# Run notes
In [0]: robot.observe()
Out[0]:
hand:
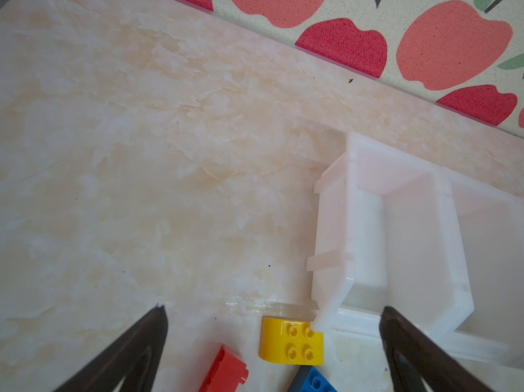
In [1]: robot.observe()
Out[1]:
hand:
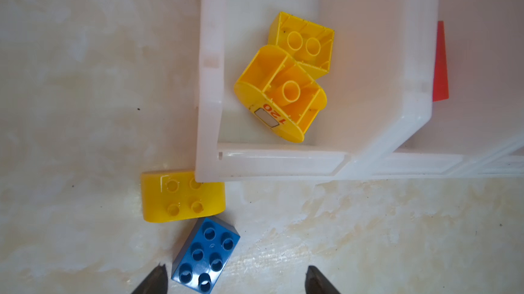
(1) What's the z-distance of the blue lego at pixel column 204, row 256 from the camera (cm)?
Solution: 15.0 centimetres
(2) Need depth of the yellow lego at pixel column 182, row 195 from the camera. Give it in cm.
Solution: 14.4 centimetres
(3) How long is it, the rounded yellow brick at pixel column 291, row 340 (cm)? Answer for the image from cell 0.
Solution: 5.9 centimetres
